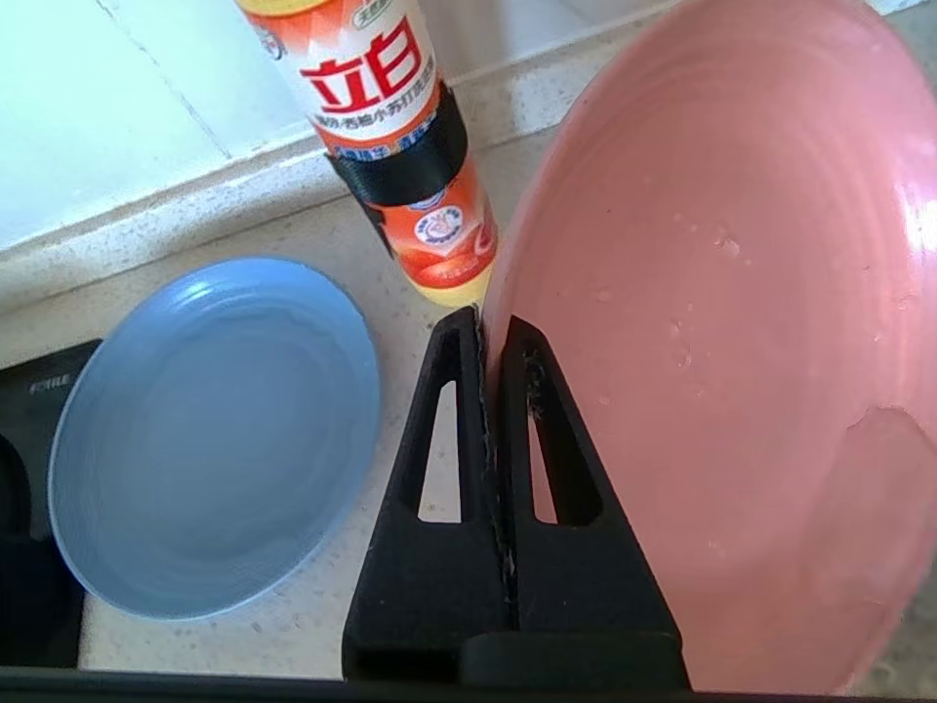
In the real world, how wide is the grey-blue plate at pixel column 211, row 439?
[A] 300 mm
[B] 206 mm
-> B
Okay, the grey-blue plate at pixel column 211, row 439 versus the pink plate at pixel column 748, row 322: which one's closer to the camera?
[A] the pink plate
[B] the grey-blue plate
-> A
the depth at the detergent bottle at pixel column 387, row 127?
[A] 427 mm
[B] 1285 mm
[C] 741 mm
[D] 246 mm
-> D
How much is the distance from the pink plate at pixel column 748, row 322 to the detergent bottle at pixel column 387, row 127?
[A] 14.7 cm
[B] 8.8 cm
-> A
